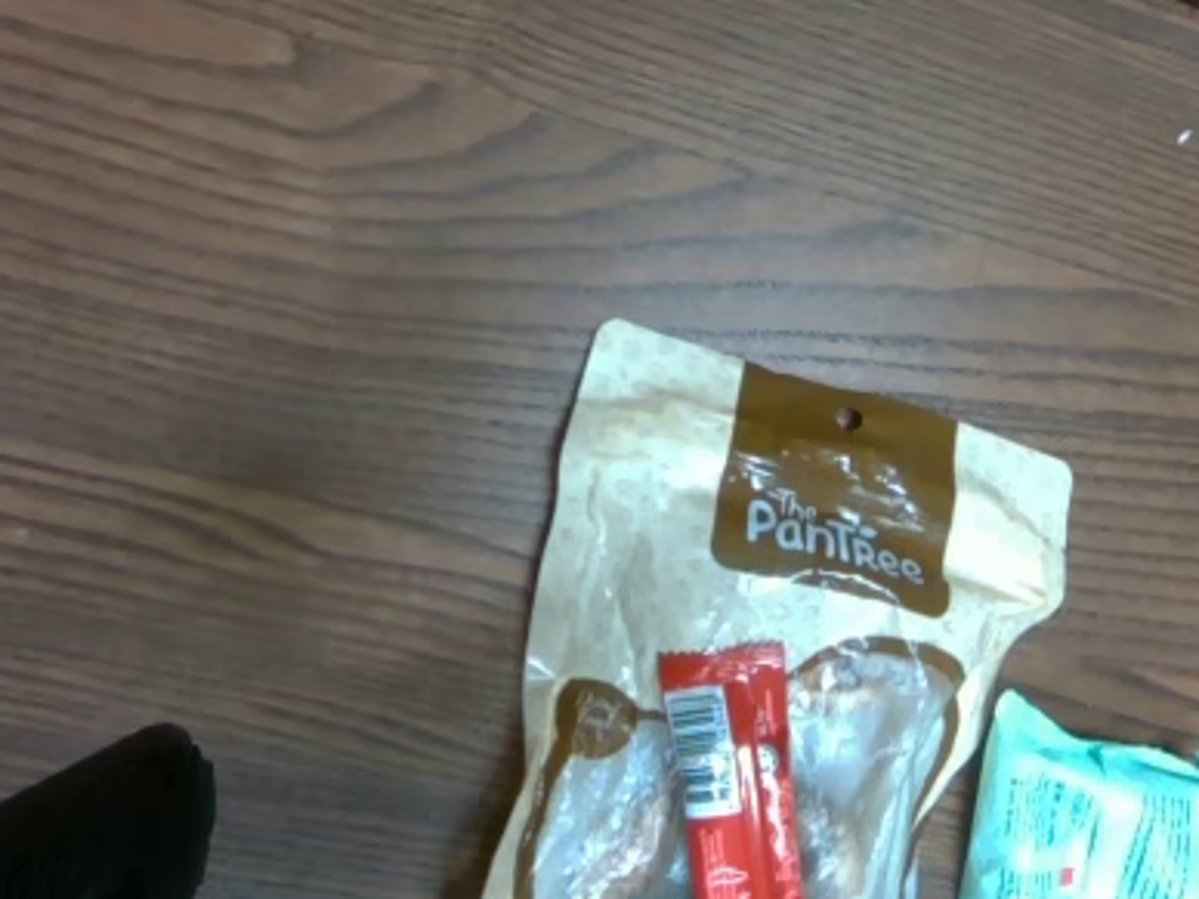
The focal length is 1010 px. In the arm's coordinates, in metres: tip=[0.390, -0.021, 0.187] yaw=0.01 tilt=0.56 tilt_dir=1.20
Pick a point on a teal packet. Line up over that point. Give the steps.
Teal packet: at (1114, 801)
Where the gripper would land: (574, 595)
Error right in the image ≈ 0.028 m
Error up in the image ≈ 0.003 m
Image right, in the arm's axes = (cos(yaw), sin(yaw)) = (cos(0.01), sin(0.01)) = (1.000, 0.010)
Image up, in the arm's axes = (-sin(yaw), cos(yaw)) = (-0.010, 1.000)
Move = error right * image right + error up * image up = 0.028 * (1.000, 0.010) + 0.003 * (-0.010, 1.000) = (0.028, 0.003) m
New position = tip + move = (0.390, -0.021) + (0.028, 0.003) = (0.418, -0.018) m
Distance to move = sqrt(0.028^2 + 0.003^2) = 0.028 m
Lined up already (within 0.02 m)? 0.028 >= 0.02, so no
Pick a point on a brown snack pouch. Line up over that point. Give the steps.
Brown snack pouch: at (792, 514)
Where the gripper would land: (574, 595)
Error right in the image ≈ 0.057 m
Error up in the image ≈ 0.022 m
Image right, in the arm's axes = (cos(yaw), sin(yaw)) = (cos(0.01), sin(0.01)) = (1.000, 0.010)
Image up, in the arm's axes = (-sin(yaw), cos(yaw)) = (-0.010, 1.000)
Move = error right * image right + error up * image up = 0.057 * (1.000, 0.010) + 0.022 * (-0.010, 1.000) = (0.057, 0.023) m
New position = tip + move = (0.390, -0.021) + (0.057, 0.023) = (0.447, 0.002) m
Distance to move = sqrt(0.057^2 + 0.023^2) = 0.061 m
Lined up already (within 0.02 m)? 0.061 >= 0.02, so no
